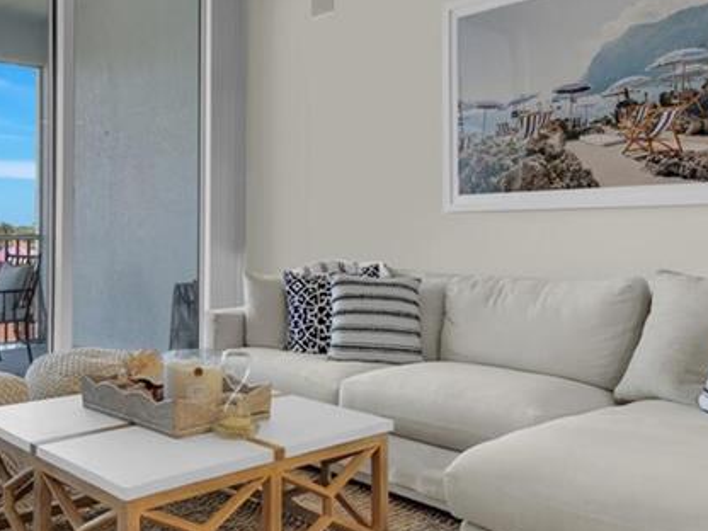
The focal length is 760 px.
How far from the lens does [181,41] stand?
15.0 ft

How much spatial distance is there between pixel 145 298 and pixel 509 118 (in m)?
2.31

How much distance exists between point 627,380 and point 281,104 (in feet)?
8.70

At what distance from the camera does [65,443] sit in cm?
192

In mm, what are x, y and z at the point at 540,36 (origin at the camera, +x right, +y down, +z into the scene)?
(784, -1009, 3444)

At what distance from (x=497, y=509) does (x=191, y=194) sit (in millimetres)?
3227

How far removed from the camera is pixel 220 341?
357 centimetres

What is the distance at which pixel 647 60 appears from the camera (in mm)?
3156

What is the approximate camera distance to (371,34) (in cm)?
409

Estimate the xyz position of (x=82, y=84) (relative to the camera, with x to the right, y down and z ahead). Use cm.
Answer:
(-149, -99, 392)

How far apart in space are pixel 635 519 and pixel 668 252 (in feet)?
5.57

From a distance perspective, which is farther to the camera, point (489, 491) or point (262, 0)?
point (262, 0)

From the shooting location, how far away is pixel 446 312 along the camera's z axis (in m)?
3.45

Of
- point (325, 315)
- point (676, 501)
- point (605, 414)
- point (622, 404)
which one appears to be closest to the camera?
point (676, 501)

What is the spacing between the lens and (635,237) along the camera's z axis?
326 cm

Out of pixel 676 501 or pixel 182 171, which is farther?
pixel 182 171

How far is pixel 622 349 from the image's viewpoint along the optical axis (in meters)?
2.92

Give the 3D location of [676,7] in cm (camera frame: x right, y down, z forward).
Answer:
(119, -99, 307)

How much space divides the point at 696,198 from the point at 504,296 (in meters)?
0.79

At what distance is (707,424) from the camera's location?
2.18m

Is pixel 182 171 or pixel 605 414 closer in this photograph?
pixel 605 414

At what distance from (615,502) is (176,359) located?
1149 mm

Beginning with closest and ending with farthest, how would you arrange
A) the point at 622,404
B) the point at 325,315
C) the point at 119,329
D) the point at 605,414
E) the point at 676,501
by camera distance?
the point at 676,501 → the point at 605,414 → the point at 622,404 → the point at 325,315 → the point at 119,329
